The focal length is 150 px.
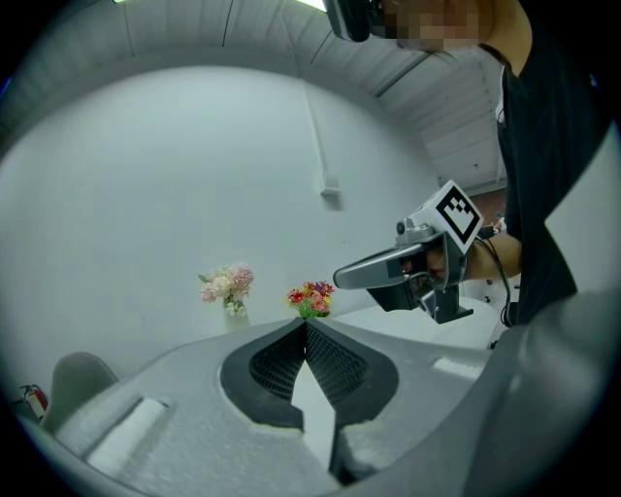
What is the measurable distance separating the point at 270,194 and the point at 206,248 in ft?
0.958

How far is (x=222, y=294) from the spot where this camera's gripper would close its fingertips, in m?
0.242

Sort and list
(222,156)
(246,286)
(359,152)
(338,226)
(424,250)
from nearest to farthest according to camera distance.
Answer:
(424,250), (246,286), (222,156), (338,226), (359,152)

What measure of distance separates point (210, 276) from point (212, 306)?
185 millimetres

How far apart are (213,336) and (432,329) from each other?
717mm

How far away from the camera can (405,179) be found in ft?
3.369

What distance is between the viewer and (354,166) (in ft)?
2.445

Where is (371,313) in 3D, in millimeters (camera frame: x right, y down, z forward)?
(268, 290, 585)

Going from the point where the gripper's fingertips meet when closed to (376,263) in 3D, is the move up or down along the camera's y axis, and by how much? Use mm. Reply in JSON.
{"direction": "up", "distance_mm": 36}

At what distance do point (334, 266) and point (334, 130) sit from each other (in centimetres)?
76.7

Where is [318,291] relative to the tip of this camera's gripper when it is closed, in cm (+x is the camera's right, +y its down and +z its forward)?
(2.0, 9.1, 35.2)

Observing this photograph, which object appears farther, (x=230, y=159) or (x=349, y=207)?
(x=349, y=207)

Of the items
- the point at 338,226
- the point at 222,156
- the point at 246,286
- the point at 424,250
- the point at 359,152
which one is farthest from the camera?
the point at 359,152

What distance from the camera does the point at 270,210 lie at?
0.513 m

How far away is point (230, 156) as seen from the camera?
459 millimetres

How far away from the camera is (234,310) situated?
261 mm

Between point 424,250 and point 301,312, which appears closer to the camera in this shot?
point 424,250

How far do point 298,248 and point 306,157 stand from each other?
0.419 m

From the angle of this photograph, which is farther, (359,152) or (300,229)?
(359,152)

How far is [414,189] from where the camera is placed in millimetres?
1093

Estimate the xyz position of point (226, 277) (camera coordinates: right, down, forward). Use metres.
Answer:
(-0.175, 0.063, 0.281)

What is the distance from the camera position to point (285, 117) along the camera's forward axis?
57.9 cm

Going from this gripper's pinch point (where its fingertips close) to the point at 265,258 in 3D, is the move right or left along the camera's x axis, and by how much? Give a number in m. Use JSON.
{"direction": "left", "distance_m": 0.161}

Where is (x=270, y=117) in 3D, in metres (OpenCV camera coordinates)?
(-0.186, -0.607, 0.543)

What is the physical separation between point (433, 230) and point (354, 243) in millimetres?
553

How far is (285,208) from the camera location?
54.0 cm

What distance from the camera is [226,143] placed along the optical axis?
1.488ft
